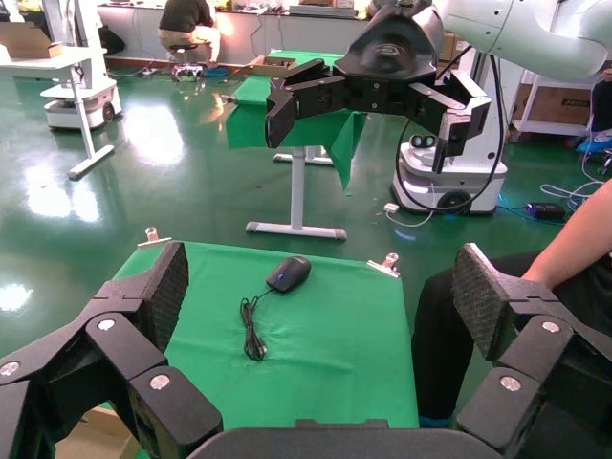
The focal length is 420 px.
Along the viewing axis, the spot at pixel [34, 68] lies beyond the black mouse seen at [289, 273] by 149 centimeters.
The distance between the lens and the spot at pixel [252, 308] is 80 centimeters.
The distance from the black mouse seen at [289, 273] to the spot at pixel [37, 66] is 237 centimeters.
In the real scene, the spot at pixel [439, 235] and the spot at pixel [78, 439] are separated by 205 centimeters, point to point.
Of the spot at pixel [37, 66] and the spot at pixel [146, 38], the one farther from the camera is the spot at pixel [146, 38].
Subtracting the depth of the spot at pixel [78, 439] from that of the spot at pixel [35, 187] gives 203 centimeters.
